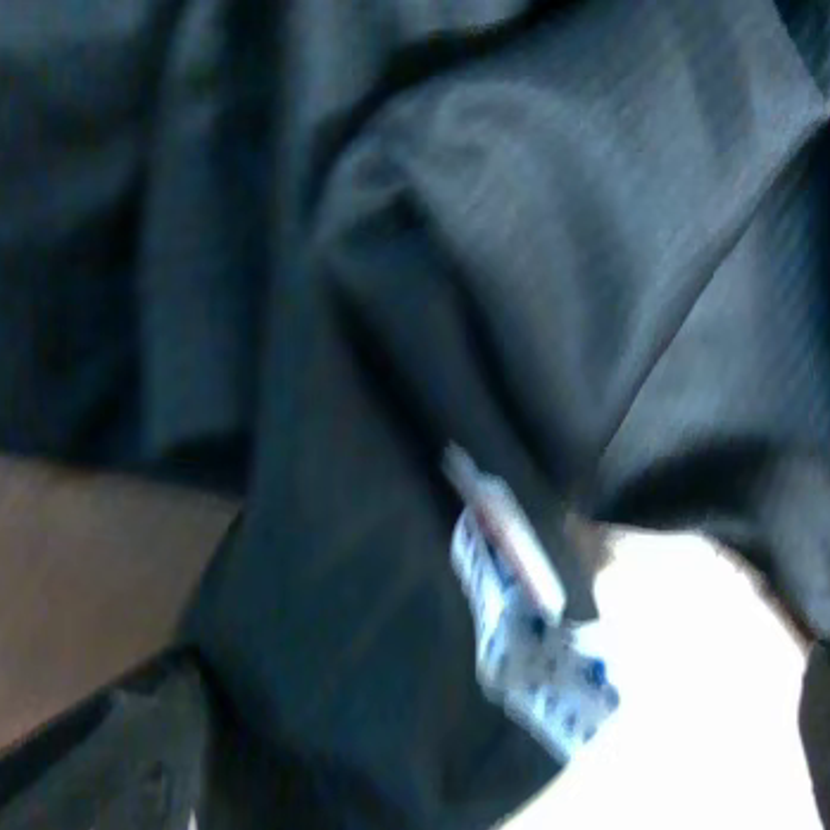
What depth would a depth sensor at the camera report for the fabric at (793,262)?
About 12.2 centimetres.
From the jaws, how far left or right is the fabric at (793,262)?
4.7 centimetres right.
